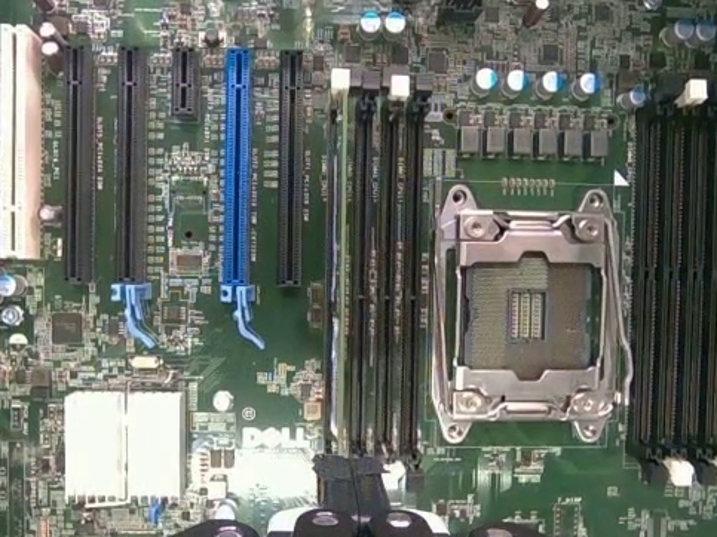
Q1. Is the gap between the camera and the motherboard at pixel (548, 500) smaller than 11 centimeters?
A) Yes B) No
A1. B

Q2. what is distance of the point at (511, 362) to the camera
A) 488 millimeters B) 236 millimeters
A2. B

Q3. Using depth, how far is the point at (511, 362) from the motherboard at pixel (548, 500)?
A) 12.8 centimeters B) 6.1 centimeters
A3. B

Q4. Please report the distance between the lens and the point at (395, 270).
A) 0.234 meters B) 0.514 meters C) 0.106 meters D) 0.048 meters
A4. A

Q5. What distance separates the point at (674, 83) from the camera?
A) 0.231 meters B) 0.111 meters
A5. A

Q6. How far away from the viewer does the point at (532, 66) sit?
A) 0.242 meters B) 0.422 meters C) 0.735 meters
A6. A

